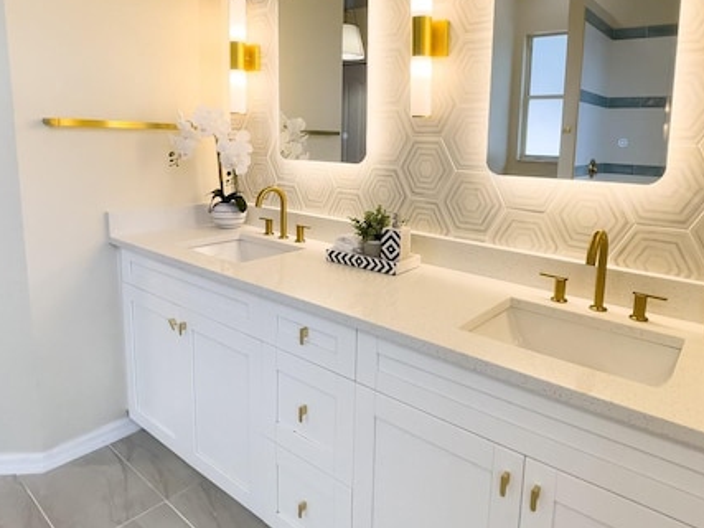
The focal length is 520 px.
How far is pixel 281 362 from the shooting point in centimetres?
154

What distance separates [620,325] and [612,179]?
0.42 m

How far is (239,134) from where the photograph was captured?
7.24 feet

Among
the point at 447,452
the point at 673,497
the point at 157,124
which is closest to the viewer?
the point at 673,497

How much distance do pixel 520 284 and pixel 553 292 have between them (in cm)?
12

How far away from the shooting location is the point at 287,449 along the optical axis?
1.58m

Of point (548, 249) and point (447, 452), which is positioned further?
point (548, 249)

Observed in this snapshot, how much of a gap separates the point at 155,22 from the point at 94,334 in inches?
50.9

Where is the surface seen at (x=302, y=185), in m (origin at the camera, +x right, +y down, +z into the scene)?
(-0.21, -0.34, 2.26)

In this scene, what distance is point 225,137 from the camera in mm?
2216

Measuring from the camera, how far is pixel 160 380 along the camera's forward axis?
2.12 metres

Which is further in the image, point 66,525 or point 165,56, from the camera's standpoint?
point 165,56

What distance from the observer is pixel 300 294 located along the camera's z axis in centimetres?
147

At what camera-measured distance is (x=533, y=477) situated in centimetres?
103

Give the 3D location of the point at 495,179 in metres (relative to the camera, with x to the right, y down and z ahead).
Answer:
(0.46, -0.27, 1.62)

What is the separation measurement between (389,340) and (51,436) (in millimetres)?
1632

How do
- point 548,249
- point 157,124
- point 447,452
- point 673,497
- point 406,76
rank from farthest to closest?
1. point 157,124
2. point 406,76
3. point 548,249
4. point 447,452
5. point 673,497

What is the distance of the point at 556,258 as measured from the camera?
4.88 feet

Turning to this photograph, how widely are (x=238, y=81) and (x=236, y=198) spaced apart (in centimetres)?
52

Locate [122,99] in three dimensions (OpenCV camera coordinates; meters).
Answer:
(-0.90, -0.65, 2.12)

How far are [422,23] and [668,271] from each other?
3.43 ft

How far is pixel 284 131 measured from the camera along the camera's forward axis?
2.30 m

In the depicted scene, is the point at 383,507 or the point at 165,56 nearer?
the point at 383,507
